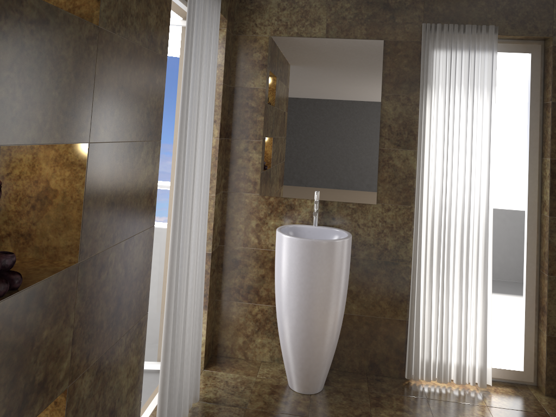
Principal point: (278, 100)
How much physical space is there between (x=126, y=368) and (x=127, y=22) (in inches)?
50.8

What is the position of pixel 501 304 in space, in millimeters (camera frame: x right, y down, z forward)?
(2142, 1954, 4489)

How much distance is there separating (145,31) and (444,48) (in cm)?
201

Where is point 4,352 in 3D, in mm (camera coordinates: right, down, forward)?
(-637, 588, 1094)

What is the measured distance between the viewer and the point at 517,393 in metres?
2.84

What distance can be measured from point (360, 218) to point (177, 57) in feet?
5.16

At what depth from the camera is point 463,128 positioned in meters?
2.97

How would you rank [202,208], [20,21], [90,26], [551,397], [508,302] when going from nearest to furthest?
[20,21] → [90,26] → [202,208] → [551,397] → [508,302]

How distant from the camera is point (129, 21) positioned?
1.65 m

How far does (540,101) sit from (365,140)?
117 cm

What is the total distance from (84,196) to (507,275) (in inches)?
208

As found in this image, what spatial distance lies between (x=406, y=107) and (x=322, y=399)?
5.89ft

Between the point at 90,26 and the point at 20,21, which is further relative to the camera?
the point at 90,26

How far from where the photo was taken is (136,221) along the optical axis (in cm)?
179

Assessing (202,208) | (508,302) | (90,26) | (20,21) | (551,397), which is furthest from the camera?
(508,302)

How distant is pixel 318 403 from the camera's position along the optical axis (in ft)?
8.59

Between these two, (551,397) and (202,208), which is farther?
(551,397)

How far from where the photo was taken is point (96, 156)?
4.81ft

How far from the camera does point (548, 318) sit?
9.39 feet

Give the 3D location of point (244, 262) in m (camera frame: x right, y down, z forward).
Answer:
(-0.23, 1.08, 3.12)

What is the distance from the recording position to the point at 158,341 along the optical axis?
290 cm

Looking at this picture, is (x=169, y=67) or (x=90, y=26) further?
(x=169, y=67)

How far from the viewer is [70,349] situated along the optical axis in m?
1.37
